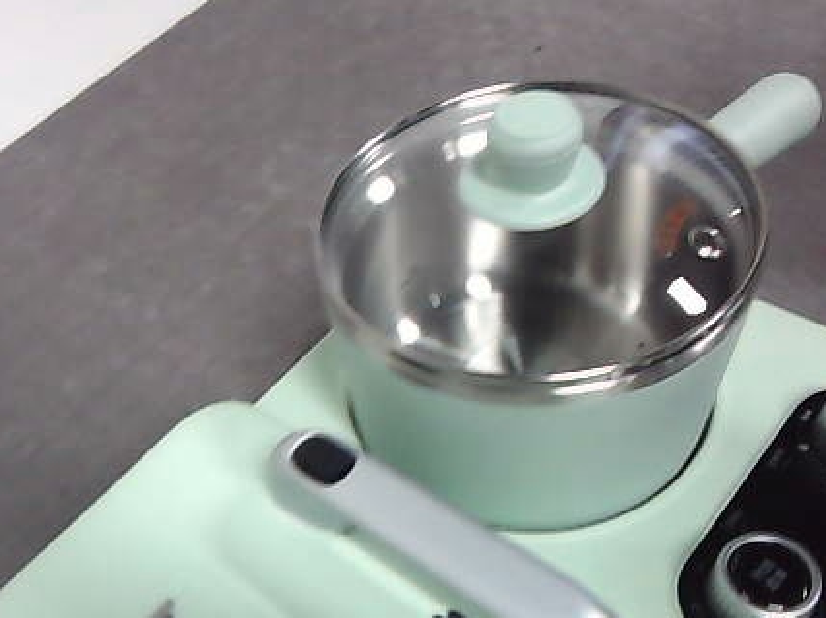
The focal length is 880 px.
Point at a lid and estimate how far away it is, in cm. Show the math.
Location: (540, 239)
Edges: (320, 240), (762, 240)
Size in pixels = 762 - 320 = 442 px
Physical size ≈ 15.5 cm
Distance = focal length · physical size / size in pixels = 880 · 15.5 / 442 = 30.9 cm
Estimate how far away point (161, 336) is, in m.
0.527
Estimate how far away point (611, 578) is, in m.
0.332
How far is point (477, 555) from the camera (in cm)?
26.7
